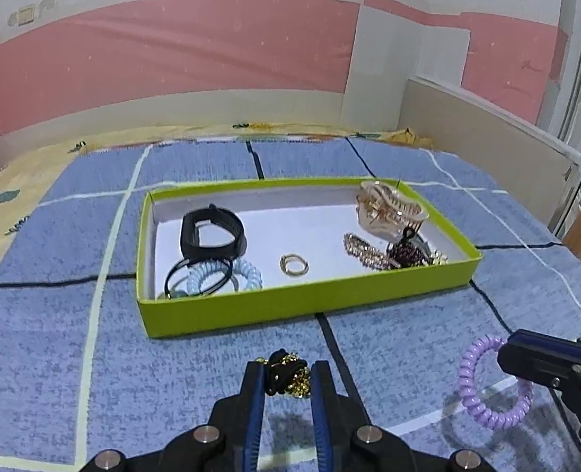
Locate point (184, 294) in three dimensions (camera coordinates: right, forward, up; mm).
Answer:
(-75, 218, -40)

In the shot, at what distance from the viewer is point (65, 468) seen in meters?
0.108

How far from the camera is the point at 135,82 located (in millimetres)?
1182

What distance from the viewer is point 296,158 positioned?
0.453 metres

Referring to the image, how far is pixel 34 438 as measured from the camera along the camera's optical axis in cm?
11.5

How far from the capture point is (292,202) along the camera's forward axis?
0.342 m

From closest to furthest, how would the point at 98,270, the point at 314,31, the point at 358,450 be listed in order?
the point at 358,450
the point at 98,270
the point at 314,31

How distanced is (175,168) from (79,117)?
3.968 feet

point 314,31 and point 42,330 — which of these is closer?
point 42,330

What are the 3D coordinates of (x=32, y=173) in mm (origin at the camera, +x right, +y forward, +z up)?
(-1029, 997, 303)

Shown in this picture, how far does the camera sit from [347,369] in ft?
0.616

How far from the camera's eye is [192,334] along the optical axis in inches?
7.77

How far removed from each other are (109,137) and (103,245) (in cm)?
125.9

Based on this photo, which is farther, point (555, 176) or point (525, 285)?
point (555, 176)

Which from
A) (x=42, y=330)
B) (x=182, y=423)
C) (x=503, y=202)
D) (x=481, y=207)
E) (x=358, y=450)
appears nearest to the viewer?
(x=358, y=450)

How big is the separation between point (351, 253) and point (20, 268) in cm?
31.3

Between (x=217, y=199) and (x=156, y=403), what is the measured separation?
0.206m

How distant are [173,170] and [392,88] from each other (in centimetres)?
137.4

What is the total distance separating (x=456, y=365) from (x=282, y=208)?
225 millimetres

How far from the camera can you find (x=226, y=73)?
1269 mm

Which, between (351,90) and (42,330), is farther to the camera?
(351,90)

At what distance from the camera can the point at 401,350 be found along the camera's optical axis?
8.01 inches

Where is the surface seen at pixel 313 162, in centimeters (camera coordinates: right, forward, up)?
(3.2, 45.1, 10.4)
